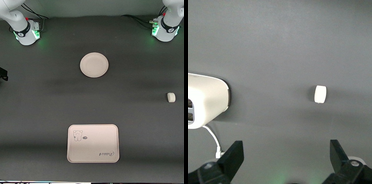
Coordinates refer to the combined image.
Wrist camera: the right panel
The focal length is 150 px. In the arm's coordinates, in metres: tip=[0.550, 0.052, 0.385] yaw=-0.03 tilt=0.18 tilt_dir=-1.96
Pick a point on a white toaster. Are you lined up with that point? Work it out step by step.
White toaster: at (199, 100)
Spot straight below the gripper: (300, 83)
Offset right in the image ≈ -0.272 m
Offset up in the image ≈ -0.013 m
Image right, in the arm's axes = (cos(yaw), sin(yaw)) = (cos(-0.03), sin(-0.03)) = (1.000, -0.030)
Image up, in the arm's axes = (-sin(yaw), cos(yaw)) = (0.030, 1.000)
Move = offset right × image right + offset up × image up = -0.272 × (1.000, -0.030) + (-0.013) × (0.030, 1.000) = (-0.272, -0.005) m
Target = tip + move = (0.550, 0.052) + (-0.272, -0.005) = (0.278, 0.047) m
Distance to move = √((-0.272)² + (-0.005)²) = 0.272 m
Lined up (within 0.02 m)? 0.272 ≥ 0.02, so no
